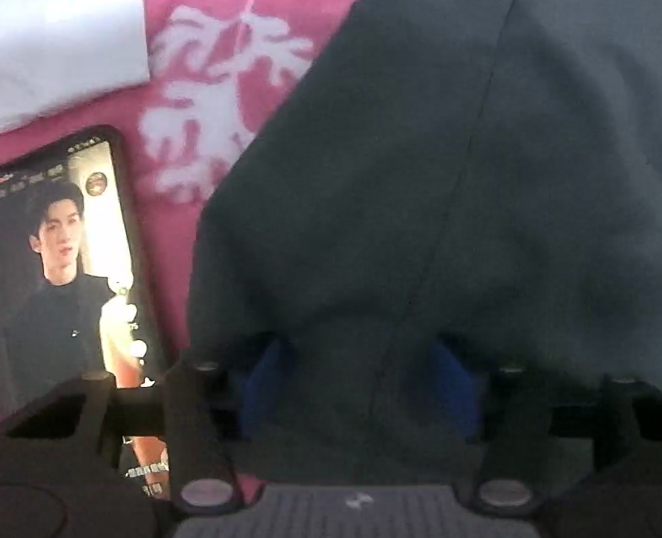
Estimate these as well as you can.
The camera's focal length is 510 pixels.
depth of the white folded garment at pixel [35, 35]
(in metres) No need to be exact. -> 0.17 metres
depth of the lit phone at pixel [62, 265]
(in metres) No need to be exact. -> 0.17 metres
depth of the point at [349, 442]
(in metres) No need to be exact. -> 0.14 metres
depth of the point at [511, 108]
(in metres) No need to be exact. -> 0.15 metres
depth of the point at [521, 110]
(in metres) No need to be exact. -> 0.15 metres
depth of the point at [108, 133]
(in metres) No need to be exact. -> 0.18 metres
